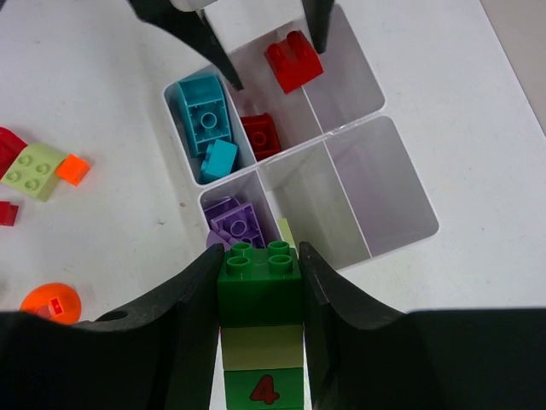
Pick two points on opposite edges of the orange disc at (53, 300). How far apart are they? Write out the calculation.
Actual span ≈ 4.3 cm
Opposite edges: (30, 293), (80, 310)
Span in the image = √((80 − 30)² + (310 − 293)²) = 53 px
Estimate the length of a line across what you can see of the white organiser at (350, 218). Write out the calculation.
Actual span ≈ 15.7 cm
Opposite edges: (199, 199), (387, 117)
Span in the image = √((387 − 199)² + (199 − 117)²) = 205 px
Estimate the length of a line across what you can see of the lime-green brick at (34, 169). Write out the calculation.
Actual span ≈ 4.7 cm
Opposite edges: (24, 192), (46, 145)
Span in the image = √((46 − 24)² + (192 − 145)²) = 52 px
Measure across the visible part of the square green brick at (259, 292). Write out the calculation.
Actual span ≈ 3.2 cm
Opposite edges: (257, 249), (262, 326)
Span in the image = √((262 − 257)² + (326 − 249)²) = 77 px
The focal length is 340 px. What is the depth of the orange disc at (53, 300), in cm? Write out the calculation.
Distance = focal length × actual span / span in the image = 340 × 4.3 / 53 = 27.6 cm
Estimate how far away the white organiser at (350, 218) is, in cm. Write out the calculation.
Distance = focal length × actual span / span in the image = 340 × 15.7 / 205 = 26.0 cm
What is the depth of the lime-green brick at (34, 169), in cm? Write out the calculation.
Distance = focal length × actual span / span in the image = 340 × 4.7 / 52 = 30.7 cm
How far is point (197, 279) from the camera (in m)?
0.10
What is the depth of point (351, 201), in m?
0.33
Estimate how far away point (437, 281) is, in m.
0.37
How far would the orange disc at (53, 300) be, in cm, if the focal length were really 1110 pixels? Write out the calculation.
Distance = focal length × actual span / span in the image = 1110 × 4.3 / 53 = 90.1 cm
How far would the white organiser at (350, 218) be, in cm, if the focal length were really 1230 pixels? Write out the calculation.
Distance = focal length × actual span / span in the image = 1230 × 15.7 / 205 = 94.2 cm
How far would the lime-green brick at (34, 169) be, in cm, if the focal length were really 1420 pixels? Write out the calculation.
Distance = focal length × actual span / span in the image = 1420 × 4.7 / 52 = 128.3 cm
